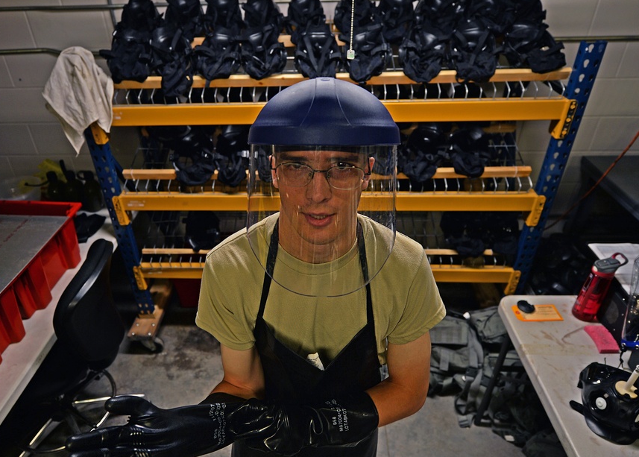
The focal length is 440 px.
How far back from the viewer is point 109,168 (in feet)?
7.62

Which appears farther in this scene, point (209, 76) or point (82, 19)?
point (82, 19)

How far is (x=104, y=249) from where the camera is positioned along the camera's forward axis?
2035 millimetres

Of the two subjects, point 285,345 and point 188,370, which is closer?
point 285,345

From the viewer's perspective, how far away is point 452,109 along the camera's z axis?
2.10 m

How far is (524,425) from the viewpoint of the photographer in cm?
235

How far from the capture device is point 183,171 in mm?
2342

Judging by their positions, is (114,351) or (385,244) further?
(114,351)

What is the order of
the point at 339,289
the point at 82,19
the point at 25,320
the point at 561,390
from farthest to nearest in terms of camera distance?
the point at 82,19, the point at 25,320, the point at 561,390, the point at 339,289

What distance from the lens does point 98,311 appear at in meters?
1.98

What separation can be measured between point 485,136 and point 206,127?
5.18ft

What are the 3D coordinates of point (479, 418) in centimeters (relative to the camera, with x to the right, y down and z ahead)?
(89, 105, 243)

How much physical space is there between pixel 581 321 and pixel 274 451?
1484 mm

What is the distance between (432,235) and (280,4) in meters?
1.68

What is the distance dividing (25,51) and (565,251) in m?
3.65

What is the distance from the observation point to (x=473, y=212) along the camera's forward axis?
8.98ft

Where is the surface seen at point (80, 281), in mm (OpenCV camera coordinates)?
(-998, 221, 1830)

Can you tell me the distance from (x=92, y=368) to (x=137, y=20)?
1792 millimetres

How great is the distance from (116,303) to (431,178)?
2415 mm

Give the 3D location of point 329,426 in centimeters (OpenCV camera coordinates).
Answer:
(3, 52, 116)

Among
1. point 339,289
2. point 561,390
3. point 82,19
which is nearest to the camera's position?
point 339,289

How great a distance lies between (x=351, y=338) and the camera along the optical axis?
3.94 ft

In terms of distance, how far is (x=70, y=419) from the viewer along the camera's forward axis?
2244mm
